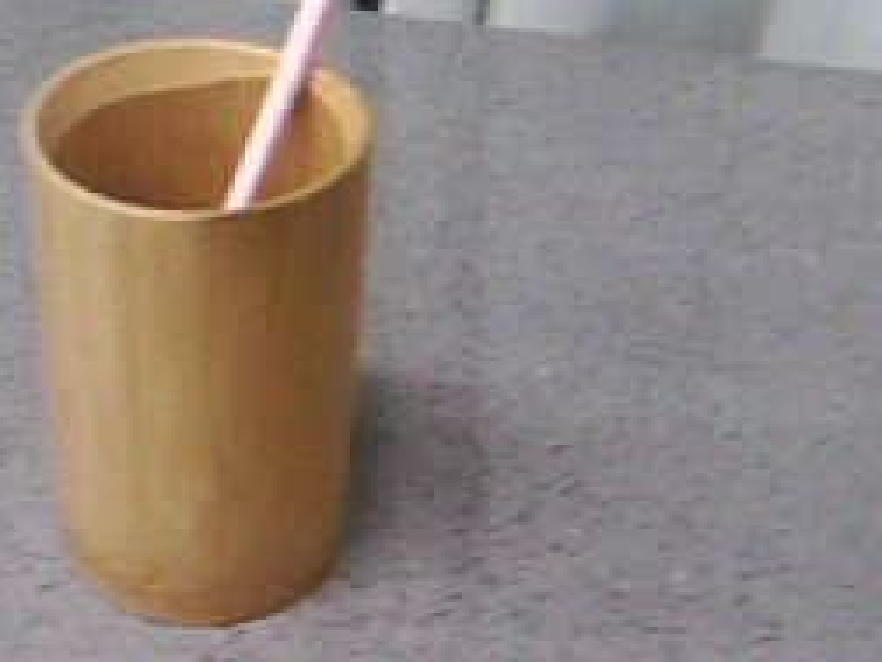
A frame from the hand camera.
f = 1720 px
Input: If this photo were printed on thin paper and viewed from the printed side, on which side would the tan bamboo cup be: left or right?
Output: left
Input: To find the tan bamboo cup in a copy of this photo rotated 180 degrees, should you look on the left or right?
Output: right
